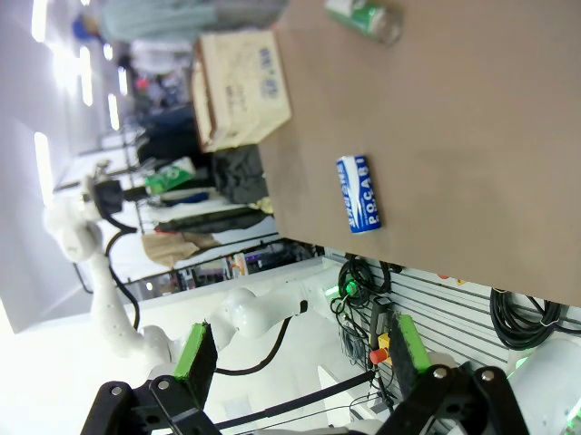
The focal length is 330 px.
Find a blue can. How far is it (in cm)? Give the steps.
Position in the image: (363, 192)
Opposite edges: (350, 156), (366, 231)
Apparent size = √((366 − 350)² + (231 − 156)²) = 77 px
Actual size ≈ 13.0 cm
Distance from the camera = focal length × actual size ÷ apparent size = 330 × 13.0 ÷ 77 = 55.7 cm
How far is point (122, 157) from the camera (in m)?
2.148
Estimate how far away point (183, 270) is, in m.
2.329
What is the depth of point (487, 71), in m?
0.285
